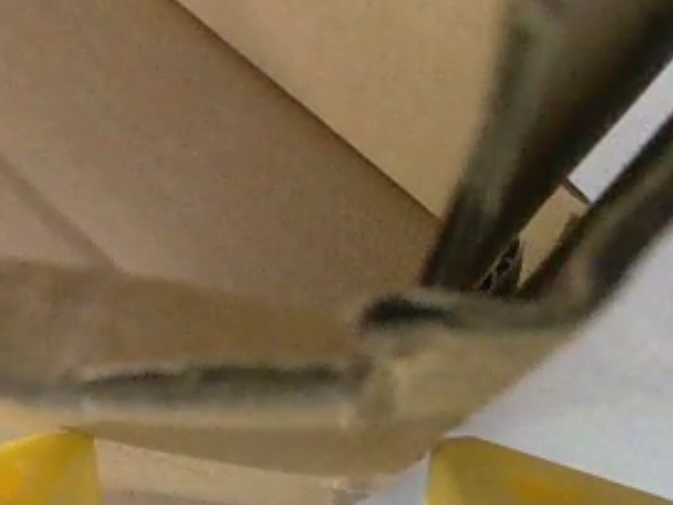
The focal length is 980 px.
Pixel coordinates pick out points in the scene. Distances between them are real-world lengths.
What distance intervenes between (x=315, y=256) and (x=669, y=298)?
67 millimetres

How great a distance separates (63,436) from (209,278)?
108mm

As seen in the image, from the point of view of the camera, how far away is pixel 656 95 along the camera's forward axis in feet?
0.65

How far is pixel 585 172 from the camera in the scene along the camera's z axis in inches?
7.76

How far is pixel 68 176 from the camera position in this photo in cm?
20.3

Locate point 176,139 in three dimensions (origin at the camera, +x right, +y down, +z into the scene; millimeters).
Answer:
(-34, -24, 203)

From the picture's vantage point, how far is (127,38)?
8.17 inches

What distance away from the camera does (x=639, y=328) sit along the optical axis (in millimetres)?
191

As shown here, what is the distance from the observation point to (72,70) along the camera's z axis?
0.679 ft

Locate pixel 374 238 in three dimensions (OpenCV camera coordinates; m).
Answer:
(0.007, -0.003, 0.196)

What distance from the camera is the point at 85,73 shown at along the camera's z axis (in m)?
0.21

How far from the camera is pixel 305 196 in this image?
0.652ft

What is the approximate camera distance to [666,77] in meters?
0.20

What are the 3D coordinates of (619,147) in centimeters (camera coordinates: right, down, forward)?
(5.6, -2.1, 19.7)

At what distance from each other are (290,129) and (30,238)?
59mm
